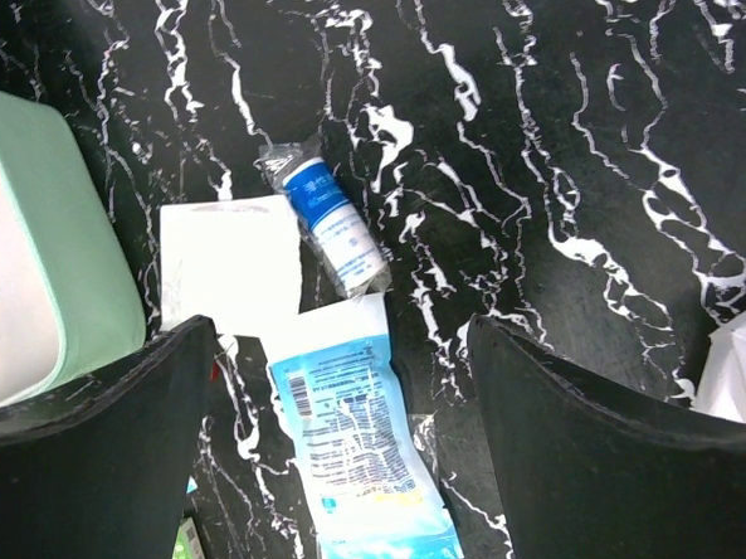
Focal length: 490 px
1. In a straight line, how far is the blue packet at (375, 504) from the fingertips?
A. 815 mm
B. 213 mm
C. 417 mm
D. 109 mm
B
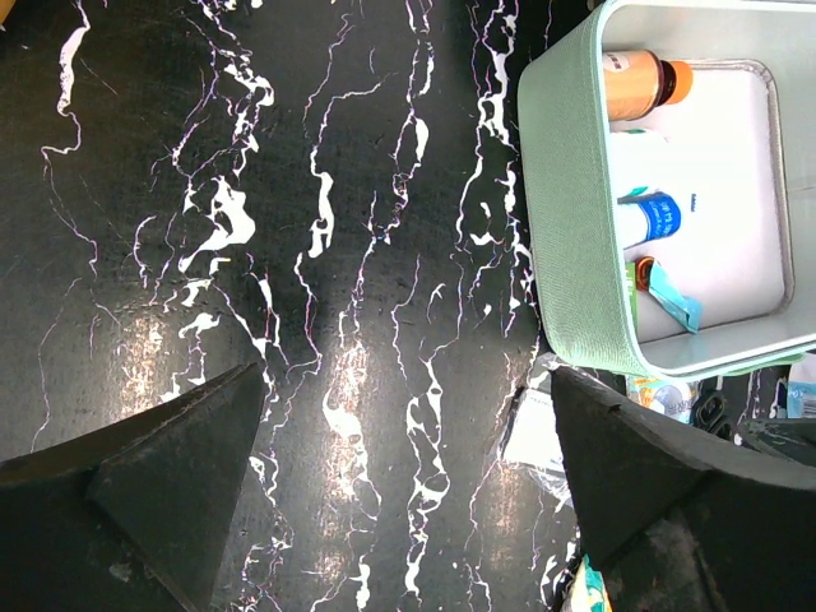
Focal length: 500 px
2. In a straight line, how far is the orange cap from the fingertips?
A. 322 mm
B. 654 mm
A
